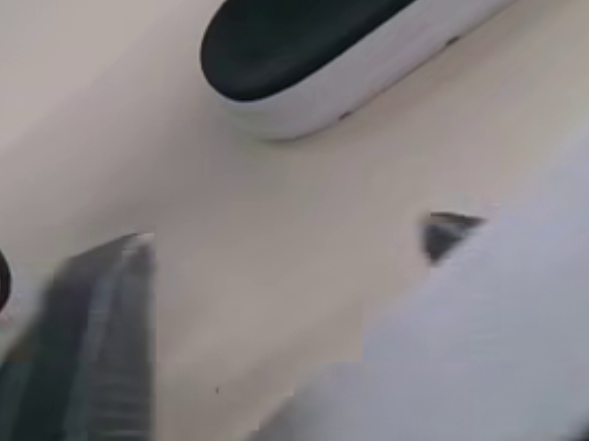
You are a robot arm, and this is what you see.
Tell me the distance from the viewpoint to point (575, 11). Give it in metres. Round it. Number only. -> 0.26
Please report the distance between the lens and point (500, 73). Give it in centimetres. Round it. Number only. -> 26
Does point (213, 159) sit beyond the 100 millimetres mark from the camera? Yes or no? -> Yes.
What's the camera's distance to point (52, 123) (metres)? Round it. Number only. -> 0.40
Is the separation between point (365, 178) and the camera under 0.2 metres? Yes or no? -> No.
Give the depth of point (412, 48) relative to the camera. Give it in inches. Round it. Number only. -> 11
